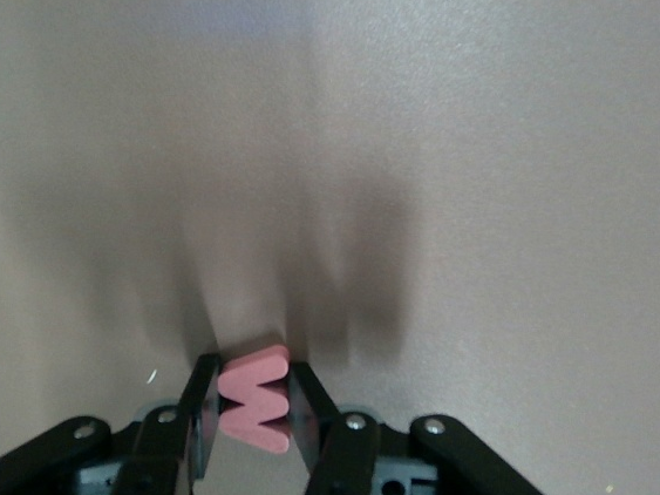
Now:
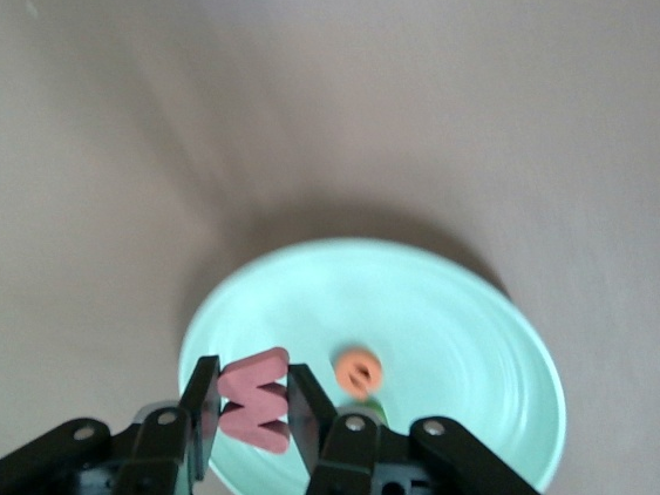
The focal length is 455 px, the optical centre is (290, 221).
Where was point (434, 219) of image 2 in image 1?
out of view
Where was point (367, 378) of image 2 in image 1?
out of view
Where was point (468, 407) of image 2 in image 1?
out of view
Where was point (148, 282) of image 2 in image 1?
out of view
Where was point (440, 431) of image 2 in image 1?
on the gripper
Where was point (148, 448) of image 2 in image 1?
on the gripper
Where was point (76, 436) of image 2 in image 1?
on the gripper
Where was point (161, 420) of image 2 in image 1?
on the gripper
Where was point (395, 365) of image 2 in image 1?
out of view
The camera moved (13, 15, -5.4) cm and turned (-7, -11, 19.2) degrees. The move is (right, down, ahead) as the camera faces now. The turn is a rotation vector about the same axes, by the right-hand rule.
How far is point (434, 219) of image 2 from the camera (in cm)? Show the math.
In image 1: out of view, so can't triangulate
Depth: about 22.1 cm
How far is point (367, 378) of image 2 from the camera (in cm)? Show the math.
In image 1: out of view, so can't triangulate
Depth: about 24.7 cm
